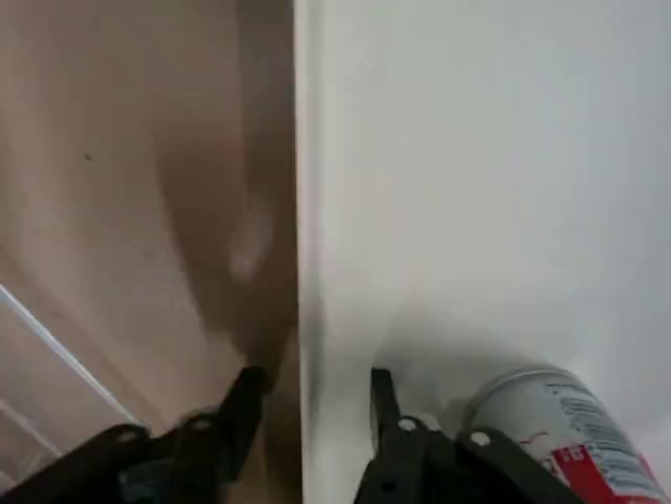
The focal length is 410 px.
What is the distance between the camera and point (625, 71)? 4.6 in
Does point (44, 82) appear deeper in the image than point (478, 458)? yep
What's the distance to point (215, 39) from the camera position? 4.6 in
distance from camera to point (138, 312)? 6.1 in
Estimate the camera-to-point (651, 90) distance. 4.7 in
